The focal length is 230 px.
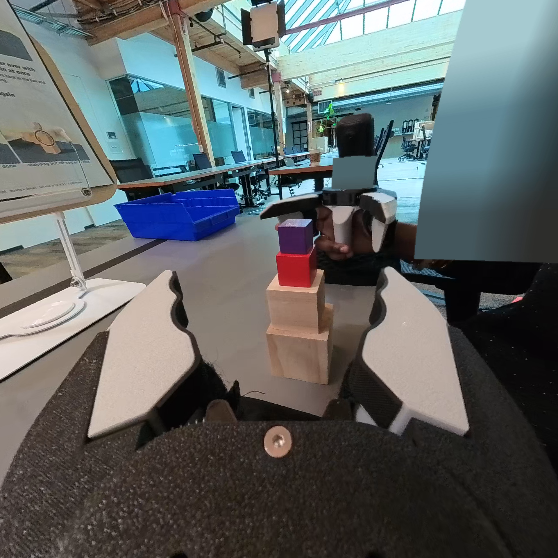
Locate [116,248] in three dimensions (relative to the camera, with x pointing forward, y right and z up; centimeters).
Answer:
(64.2, -44.5, 8.4)

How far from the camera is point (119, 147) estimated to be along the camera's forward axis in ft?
15.758

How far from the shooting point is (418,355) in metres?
0.072

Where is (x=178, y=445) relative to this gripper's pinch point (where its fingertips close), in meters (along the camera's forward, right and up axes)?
(-0.095, -0.021, -0.044)

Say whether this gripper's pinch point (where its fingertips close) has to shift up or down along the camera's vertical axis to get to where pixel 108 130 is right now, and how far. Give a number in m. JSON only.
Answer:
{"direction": "up", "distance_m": 2.904}

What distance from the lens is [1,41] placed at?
0.947 ft

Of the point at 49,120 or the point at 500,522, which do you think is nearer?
the point at 500,522

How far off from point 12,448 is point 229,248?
0.425 meters

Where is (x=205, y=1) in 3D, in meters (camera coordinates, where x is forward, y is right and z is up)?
(3.400, -1.066, 4.033)

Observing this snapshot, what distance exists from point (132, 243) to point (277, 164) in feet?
6.050

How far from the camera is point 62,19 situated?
369.8 centimetres

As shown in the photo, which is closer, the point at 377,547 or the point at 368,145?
the point at 377,547

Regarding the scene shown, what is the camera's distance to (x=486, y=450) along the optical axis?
0.051 metres

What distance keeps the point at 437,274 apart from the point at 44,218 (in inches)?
208.64

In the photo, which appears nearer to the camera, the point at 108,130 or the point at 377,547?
the point at 377,547

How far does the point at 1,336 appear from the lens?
0.995ft

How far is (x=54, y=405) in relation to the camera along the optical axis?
61mm

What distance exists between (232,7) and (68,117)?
22.039 ft

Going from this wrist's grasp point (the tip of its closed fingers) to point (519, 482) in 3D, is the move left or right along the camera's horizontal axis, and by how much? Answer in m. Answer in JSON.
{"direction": "right", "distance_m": 0.048}

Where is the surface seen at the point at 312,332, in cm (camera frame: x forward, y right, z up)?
(18.5, 2.7, -4.2)

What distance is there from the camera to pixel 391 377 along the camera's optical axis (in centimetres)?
6.6

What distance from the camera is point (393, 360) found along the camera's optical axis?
71mm

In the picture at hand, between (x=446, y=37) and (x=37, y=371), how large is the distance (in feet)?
25.448

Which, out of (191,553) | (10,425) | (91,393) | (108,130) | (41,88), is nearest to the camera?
(191,553)

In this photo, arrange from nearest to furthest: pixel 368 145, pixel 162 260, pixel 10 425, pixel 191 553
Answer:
pixel 191 553 → pixel 10 425 → pixel 368 145 → pixel 162 260

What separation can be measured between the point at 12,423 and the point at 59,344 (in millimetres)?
109

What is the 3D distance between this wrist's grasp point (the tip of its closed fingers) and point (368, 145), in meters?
0.239
